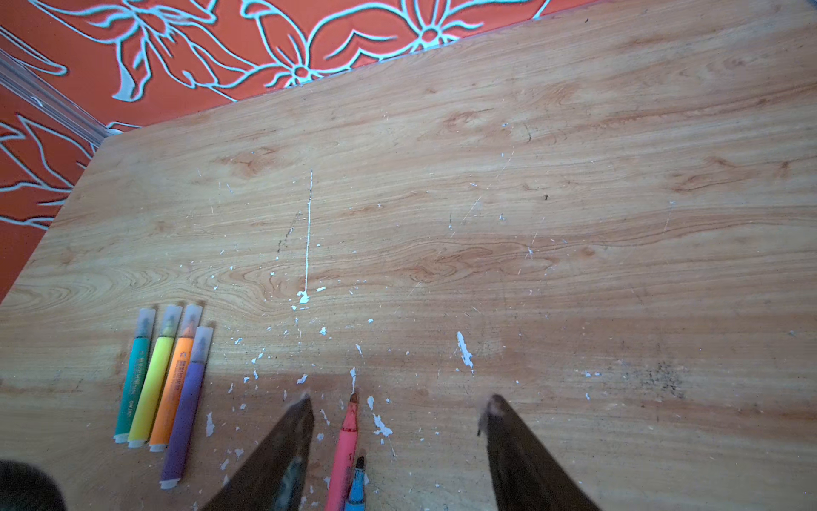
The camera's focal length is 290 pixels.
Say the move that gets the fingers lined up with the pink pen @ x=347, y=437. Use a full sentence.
Before approaching the pink pen @ x=347, y=437, the arm must first move 4.0 centimetres left and 14.4 centimetres down.
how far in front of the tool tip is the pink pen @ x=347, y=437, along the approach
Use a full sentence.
The remaining forward travel before the fingers are even with the pink pen @ x=347, y=437 is 8.0 centimetres.
